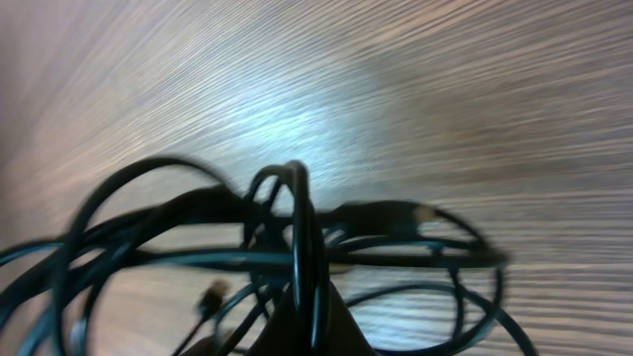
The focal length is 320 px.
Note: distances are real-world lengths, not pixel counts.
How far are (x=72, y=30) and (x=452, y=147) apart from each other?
1.565 ft

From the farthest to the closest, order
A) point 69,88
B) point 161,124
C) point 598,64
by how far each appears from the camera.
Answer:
1. point 69,88
2. point 161,124
3. point 598,64

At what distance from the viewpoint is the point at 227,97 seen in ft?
0.816

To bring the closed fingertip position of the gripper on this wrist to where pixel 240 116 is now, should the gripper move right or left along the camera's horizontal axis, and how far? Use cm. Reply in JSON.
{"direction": "left", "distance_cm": 5.5}

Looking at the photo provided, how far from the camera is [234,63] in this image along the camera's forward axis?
24.1 cm

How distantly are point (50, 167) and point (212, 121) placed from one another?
411 millimetres

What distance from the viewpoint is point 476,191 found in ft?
0.513

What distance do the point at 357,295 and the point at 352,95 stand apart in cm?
12.3

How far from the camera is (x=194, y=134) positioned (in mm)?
278

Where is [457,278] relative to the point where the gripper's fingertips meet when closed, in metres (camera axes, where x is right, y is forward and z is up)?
(0.075, 0.071, -0.018)

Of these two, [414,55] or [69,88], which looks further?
[69,88]

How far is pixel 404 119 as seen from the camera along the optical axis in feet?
0.566

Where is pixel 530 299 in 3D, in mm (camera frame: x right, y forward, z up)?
(101, 148, -57)

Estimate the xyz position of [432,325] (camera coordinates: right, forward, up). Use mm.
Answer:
(66, 176, -82)

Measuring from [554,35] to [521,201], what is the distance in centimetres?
7.2

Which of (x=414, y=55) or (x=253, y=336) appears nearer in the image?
(x=414, y=55)

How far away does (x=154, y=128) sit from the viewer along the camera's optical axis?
12.35 inches

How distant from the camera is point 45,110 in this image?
488 mm

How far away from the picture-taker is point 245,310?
26.6cm

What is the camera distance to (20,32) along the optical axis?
20.33 inches

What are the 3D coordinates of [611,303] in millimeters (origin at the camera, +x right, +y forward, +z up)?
(124, 132, -52)

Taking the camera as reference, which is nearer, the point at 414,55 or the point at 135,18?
the point at 414,55

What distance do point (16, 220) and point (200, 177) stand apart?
2.090 feet

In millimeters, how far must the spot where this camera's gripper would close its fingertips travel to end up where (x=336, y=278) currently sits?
120

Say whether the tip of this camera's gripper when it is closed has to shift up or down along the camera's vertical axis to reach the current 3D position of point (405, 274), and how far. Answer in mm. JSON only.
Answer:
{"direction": "down", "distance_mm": 21}

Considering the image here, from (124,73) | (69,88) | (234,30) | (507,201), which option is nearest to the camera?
(507,201)

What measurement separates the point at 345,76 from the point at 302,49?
0.038m
